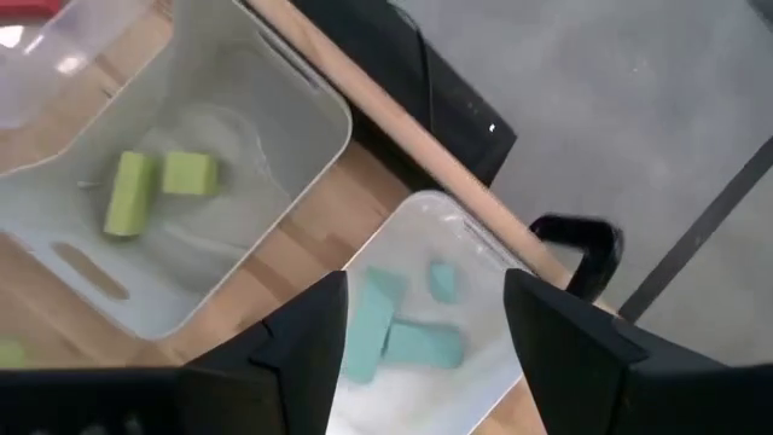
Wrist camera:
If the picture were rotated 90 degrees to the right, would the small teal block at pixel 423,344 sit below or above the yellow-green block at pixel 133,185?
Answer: below
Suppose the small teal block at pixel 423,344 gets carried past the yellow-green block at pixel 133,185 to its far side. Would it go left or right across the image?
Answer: left
